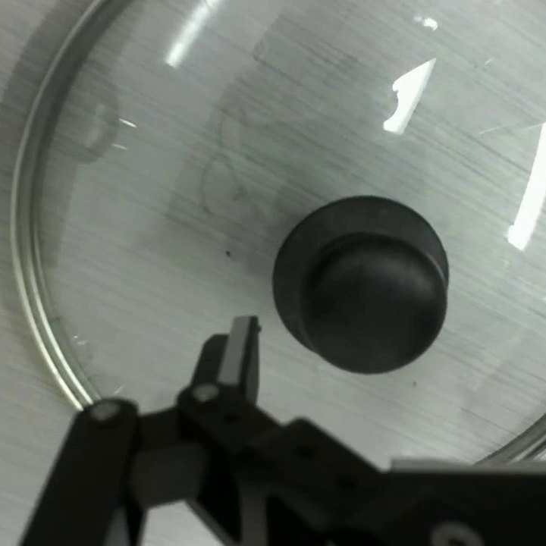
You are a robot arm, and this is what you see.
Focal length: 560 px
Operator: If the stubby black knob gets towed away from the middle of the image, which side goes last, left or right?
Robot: Left.
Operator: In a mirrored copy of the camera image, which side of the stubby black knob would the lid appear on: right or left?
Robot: Right.
